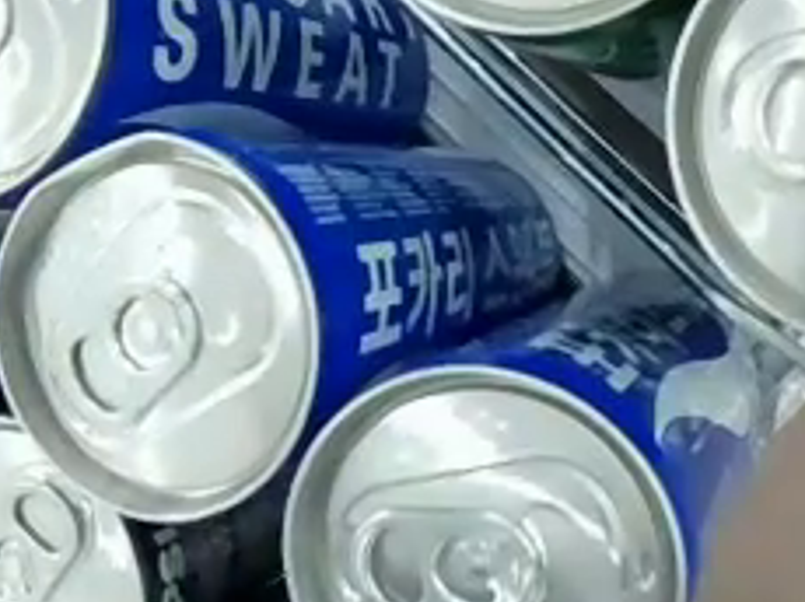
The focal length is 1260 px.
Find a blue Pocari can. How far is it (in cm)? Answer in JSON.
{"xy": [505, 512], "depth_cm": 15.3}
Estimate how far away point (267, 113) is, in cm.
20.8
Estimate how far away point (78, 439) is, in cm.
16.8
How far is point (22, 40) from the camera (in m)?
0.166
